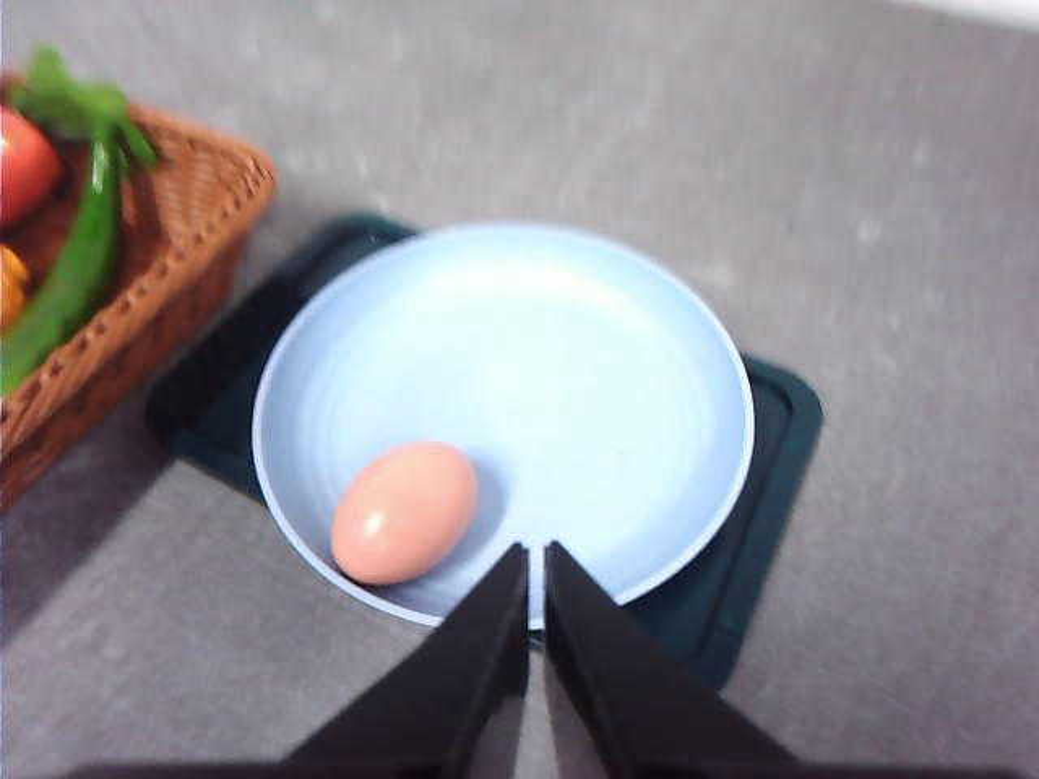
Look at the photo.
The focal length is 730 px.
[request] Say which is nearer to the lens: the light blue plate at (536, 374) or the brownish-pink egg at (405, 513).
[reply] The nearer one is the brownish-pink egg.
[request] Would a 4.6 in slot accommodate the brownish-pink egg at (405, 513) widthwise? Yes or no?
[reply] Yes.
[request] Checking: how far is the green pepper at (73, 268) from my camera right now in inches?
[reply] Maybe 13.0 in.
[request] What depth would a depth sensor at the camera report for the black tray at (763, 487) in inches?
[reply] Estimated at 11.8 in.
